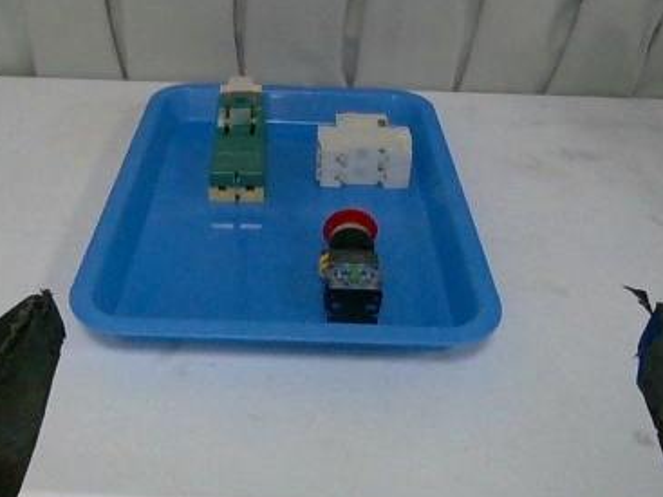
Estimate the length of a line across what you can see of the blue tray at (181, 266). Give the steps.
Real span ≈ 25.8 cm
Edges: (104, 210), (472, 221)
Apparent span = √((472 − 104)² + (221 − 210)²) = 368 px
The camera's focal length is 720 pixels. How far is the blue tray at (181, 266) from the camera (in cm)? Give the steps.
Depth = focal length × real span ÷ apparent span = 720 × 25.8 ÷ 368 = 50.5 cm
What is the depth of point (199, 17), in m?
0.708
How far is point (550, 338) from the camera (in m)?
0.455
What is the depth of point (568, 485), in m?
0.367
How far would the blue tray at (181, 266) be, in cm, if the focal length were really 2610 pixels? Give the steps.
Depth = focal length × real span ÷ apparent span = 2610 × 25.8 ÷ 368 = 183.0 cm
